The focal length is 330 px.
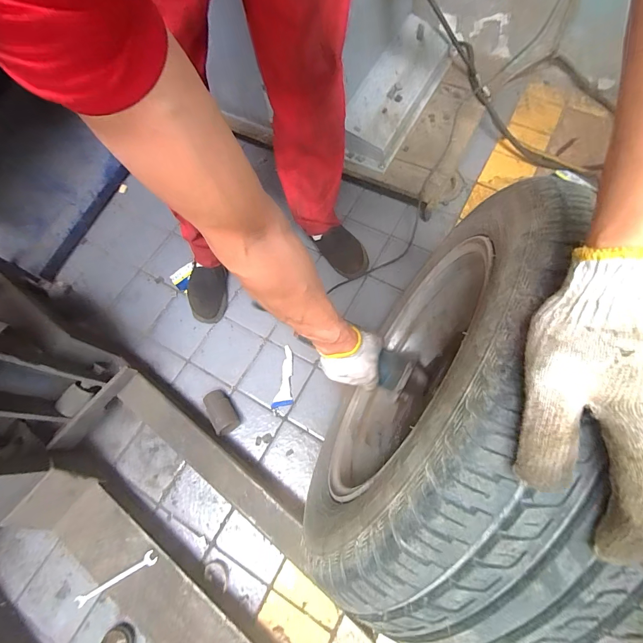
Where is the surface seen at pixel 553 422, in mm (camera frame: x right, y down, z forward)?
(132, 58, 189)

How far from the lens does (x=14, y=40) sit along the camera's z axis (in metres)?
0.164

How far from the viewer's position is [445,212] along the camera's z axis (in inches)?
40.22

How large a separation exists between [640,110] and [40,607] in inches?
45.90

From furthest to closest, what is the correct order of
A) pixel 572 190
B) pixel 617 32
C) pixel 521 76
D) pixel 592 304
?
pixel 521 76
pixel 617 32
pixel 572 190
pixel 592 304

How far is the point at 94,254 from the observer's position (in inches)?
40.85

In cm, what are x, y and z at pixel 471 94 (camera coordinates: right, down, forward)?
(48.9, -73.9, 107.5)

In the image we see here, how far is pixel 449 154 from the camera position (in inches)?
39.72

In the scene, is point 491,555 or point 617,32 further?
point 617,32

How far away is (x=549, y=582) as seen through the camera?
0.222 metres

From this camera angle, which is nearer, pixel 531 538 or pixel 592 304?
pixel 592 304

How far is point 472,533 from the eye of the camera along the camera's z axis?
0.226m

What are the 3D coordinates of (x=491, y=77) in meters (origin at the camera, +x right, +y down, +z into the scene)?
(0.641, -0.920, 1.246)

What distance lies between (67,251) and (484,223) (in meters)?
1.163

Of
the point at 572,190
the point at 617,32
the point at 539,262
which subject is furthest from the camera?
the point at 617,32

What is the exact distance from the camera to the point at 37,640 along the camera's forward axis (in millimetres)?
668

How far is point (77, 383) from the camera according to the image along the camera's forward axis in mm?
717

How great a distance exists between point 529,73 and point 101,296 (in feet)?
5.329

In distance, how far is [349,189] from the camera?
1.061 m

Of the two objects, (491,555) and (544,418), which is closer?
(544,418)

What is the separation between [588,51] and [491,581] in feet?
4.848

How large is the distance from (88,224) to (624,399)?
1317 mm

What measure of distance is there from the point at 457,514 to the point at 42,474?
76.9 centimetres
